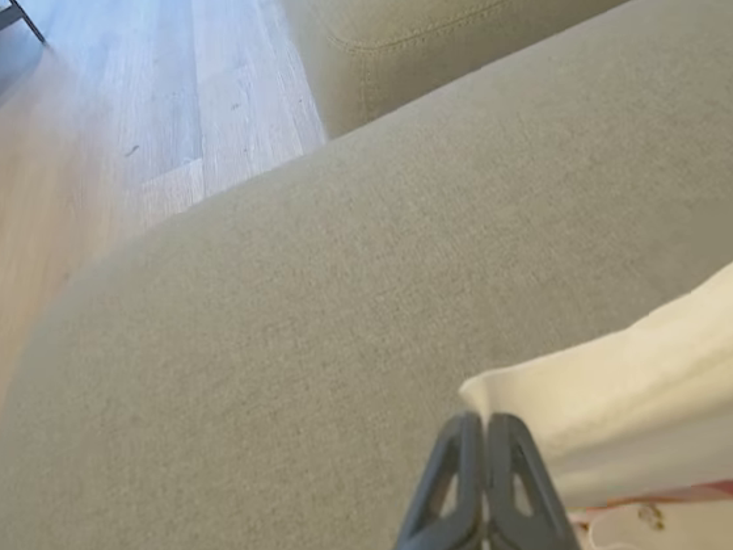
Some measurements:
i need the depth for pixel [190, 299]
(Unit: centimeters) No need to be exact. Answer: 35 cm
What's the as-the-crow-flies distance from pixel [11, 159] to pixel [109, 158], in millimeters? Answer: 321 mm
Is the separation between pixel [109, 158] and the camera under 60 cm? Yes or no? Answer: no
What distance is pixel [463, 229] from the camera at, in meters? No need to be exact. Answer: 0.29 m
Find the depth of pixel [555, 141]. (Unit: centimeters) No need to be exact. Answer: 31 cm
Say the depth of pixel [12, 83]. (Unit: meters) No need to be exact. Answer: 1.94 m
